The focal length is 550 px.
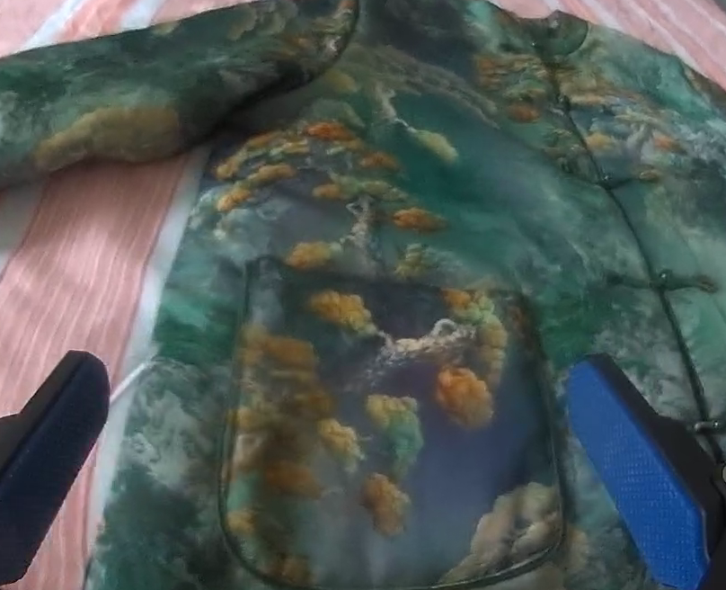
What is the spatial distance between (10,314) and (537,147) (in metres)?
0.356

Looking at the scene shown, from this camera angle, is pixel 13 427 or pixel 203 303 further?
pixel 203 303

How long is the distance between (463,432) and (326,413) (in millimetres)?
57

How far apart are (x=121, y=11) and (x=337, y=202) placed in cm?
33.4

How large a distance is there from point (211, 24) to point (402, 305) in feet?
0.986

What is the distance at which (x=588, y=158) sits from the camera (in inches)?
15.31

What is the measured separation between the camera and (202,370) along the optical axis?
0.714 feet

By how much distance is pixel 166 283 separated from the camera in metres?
0.252

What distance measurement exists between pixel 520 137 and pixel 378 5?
18.3 centimetres

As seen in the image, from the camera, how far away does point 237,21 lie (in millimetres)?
409

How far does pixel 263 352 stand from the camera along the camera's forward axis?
22.7 centimetres

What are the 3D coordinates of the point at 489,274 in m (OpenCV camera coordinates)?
(0.065, -0.009, 0.279)

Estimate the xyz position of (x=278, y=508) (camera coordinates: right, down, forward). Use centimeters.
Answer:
(-3.0, 8.1, 19.6)

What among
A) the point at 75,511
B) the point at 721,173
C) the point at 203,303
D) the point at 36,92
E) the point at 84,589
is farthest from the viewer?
the point at 721,173

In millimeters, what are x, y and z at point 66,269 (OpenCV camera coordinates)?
(-156, -9, 263)

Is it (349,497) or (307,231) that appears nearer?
(349,497)

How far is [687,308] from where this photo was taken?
0.960 feet

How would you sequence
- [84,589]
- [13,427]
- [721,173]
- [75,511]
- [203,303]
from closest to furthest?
[13,427] → [84,589] → [75,511] → [203,303] → [721,173]

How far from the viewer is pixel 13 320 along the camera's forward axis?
23.7cm

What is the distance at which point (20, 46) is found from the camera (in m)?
0.376

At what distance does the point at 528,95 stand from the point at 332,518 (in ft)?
1.225

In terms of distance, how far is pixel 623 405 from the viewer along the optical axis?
3.73 inches

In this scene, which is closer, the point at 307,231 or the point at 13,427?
the point at 13,427
